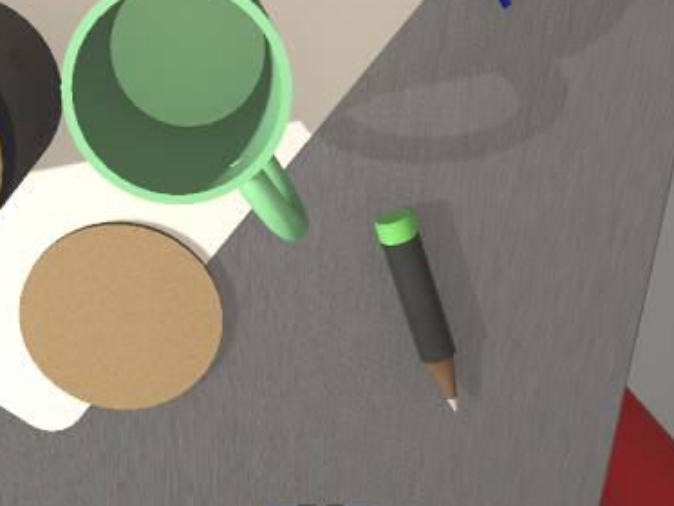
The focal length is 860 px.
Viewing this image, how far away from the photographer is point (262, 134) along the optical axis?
0.261 metres

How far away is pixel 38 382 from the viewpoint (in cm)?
37.0

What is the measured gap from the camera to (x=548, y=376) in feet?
1.318

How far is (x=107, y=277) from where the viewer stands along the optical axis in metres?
0.352

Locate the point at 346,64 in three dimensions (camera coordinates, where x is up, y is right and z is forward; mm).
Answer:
(73, 3, 339)

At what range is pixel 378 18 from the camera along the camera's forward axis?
1.096 ft

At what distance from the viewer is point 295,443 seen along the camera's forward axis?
39.9cm

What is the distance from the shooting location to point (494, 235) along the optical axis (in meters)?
0.374

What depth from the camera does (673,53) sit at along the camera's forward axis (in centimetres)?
35.6
